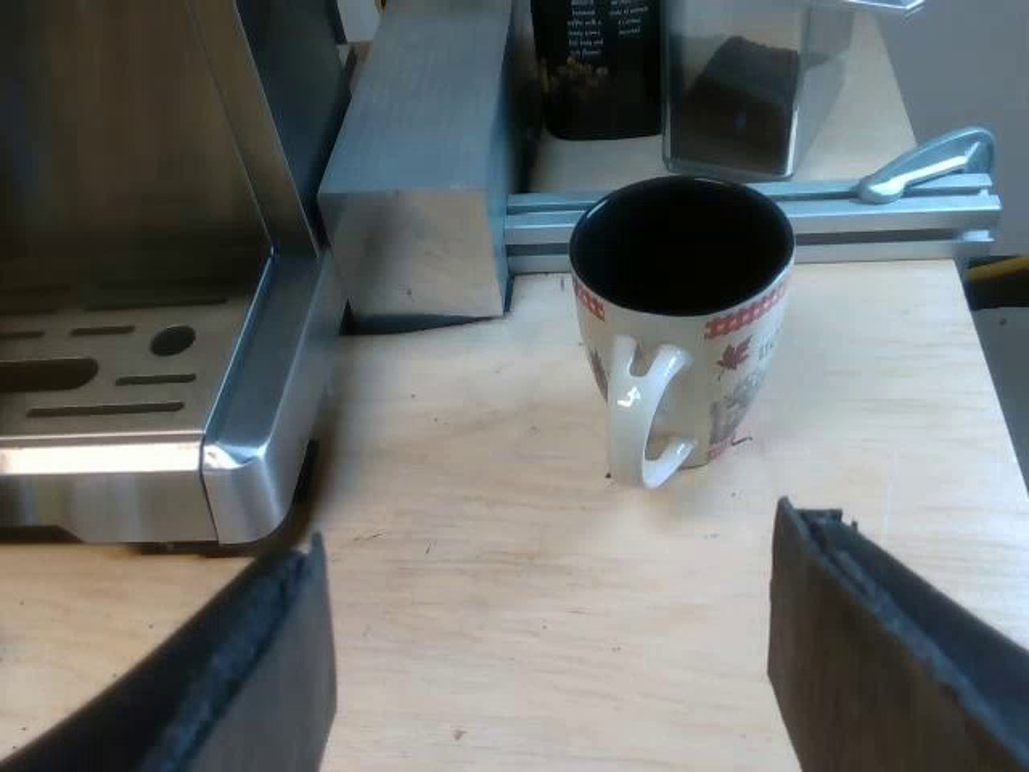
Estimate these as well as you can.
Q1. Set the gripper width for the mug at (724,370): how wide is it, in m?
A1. 0.073 metres

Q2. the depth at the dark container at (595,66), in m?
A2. 0.562 metres

